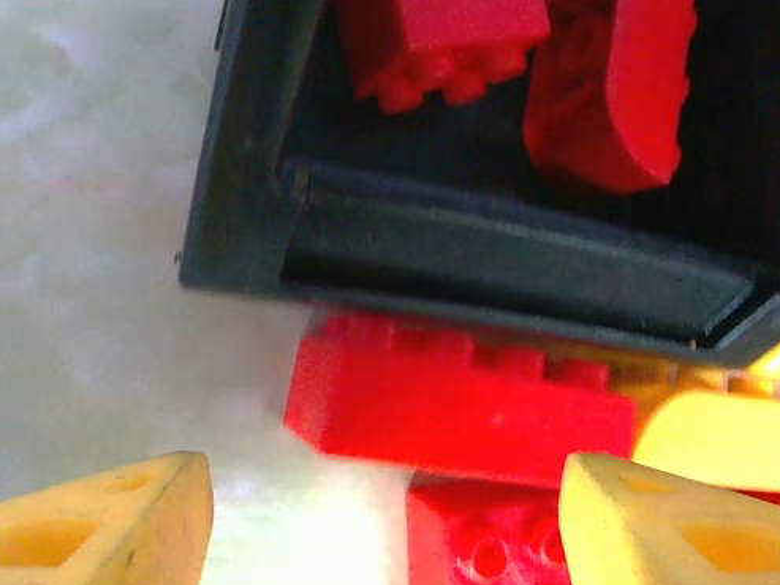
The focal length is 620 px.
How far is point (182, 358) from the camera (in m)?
0.125
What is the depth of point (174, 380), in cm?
12.4
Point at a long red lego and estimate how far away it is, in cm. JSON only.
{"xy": [435, 400], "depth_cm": 11.0}
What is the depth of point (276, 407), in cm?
13.1
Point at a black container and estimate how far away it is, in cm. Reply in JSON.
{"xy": [331, 200], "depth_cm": 9.2}
